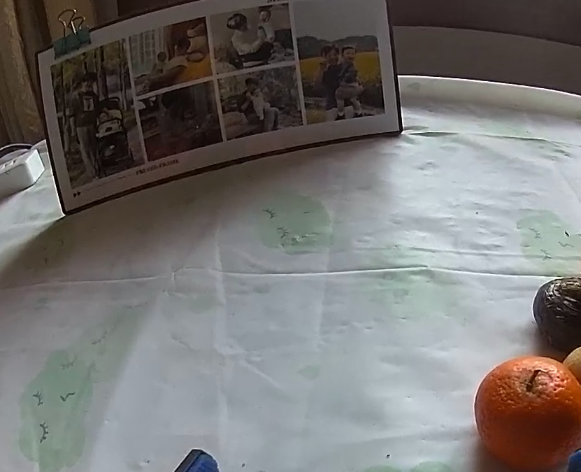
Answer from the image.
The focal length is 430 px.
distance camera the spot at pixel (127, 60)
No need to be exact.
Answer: 0.31 m.
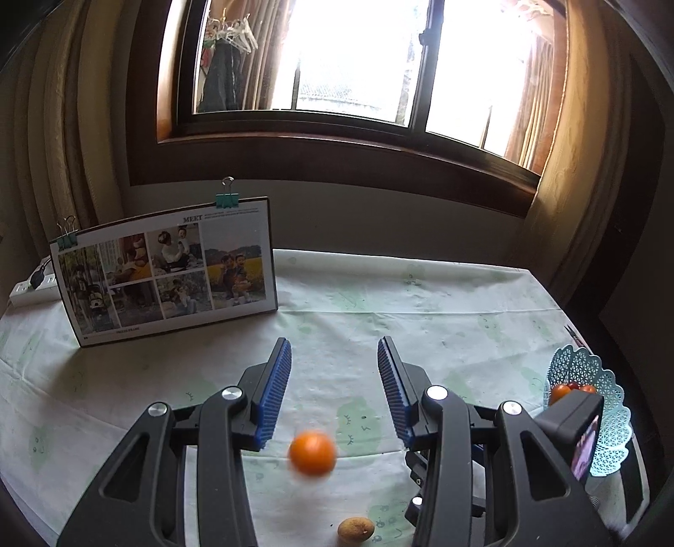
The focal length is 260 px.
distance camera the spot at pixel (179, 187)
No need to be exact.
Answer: 0.58 m.
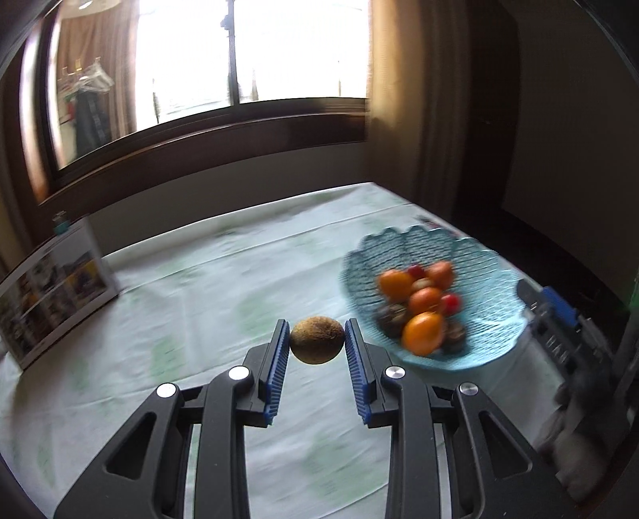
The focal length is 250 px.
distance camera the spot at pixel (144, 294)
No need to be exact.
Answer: 0.31 m.
